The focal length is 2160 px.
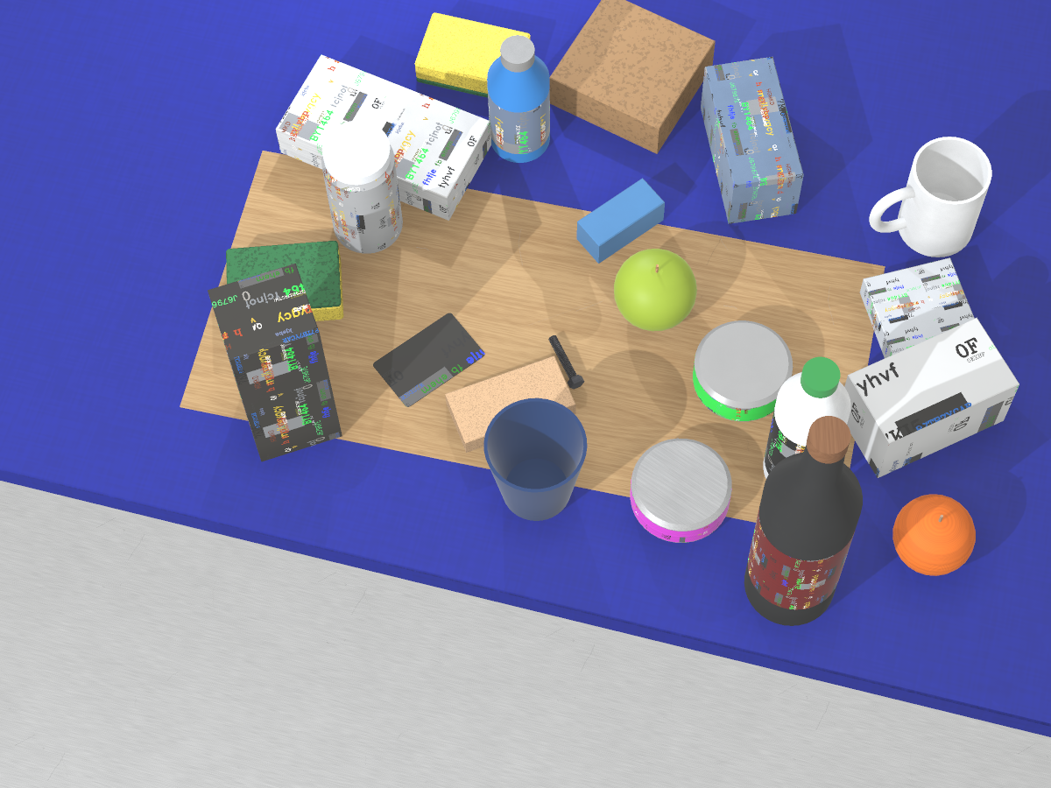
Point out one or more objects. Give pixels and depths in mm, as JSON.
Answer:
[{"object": "mug", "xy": [933, 215], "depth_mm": 1887}, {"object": "box", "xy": [277, 361], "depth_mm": 1717}]

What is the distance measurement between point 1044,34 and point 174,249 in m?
0.84

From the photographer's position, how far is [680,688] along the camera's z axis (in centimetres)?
264.9

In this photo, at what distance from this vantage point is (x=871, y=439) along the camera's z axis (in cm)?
182.7

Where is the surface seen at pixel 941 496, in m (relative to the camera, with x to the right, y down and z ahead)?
(0.345, 0.085, 1.789)

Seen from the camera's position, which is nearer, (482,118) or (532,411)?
(532,411)

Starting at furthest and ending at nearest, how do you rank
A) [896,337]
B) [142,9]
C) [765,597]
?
1. [142,9]
2. [896,337]
3. [765,597]

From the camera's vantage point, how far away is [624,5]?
2.02 metres

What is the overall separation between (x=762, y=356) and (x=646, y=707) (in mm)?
880

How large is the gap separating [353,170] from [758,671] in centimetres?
106.9

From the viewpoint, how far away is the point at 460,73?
6.576 ft

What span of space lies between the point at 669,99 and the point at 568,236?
6.17 inches

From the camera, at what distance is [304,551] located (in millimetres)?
1852

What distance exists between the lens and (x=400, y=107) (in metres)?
1.97

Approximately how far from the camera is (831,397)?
5.608ft

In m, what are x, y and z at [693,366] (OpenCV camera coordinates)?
(0.148, -0.024, 1.902)

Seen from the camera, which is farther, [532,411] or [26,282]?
[26,282]

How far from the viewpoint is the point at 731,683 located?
2651 mm
